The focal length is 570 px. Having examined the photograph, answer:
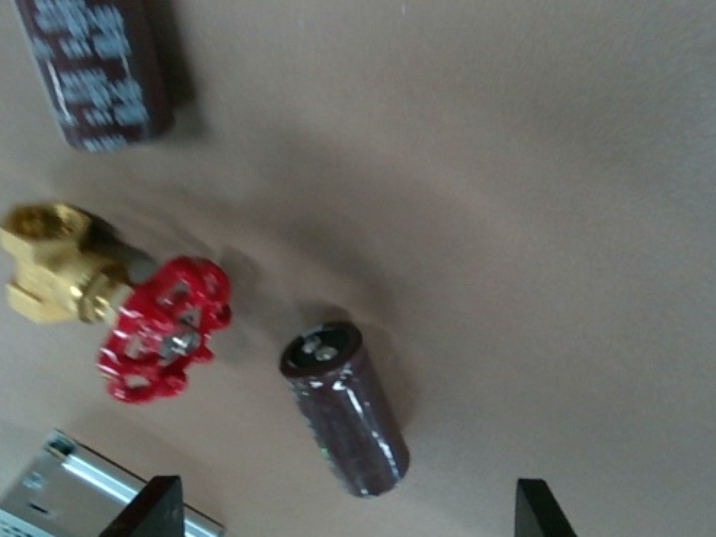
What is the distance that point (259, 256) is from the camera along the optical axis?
0.626ft

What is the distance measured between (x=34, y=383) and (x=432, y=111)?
0.695 ft

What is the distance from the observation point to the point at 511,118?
15.1 cm

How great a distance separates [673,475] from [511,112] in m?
0.156

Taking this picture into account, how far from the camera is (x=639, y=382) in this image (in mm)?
187

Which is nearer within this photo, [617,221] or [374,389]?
[617,221]

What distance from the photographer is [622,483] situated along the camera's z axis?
0.214 meters

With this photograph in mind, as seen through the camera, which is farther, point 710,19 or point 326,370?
point 326,370

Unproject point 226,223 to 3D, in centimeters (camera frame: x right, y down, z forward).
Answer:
(-4.3, -1.5, 18.7)

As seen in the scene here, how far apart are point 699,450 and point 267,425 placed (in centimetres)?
16.9

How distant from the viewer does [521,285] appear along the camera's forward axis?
17.7cm

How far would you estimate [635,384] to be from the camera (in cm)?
18.8

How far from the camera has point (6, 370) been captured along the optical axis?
0.250 metres

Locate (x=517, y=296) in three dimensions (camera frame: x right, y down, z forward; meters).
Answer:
(0.051, 0.009, 0.179)

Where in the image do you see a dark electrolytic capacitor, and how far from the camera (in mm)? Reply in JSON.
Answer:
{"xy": [347, 409], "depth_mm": 183}

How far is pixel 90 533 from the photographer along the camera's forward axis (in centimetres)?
25.5

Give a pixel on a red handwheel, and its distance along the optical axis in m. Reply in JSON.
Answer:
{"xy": [146, 328], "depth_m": 0.162}

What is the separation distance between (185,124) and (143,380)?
80mm
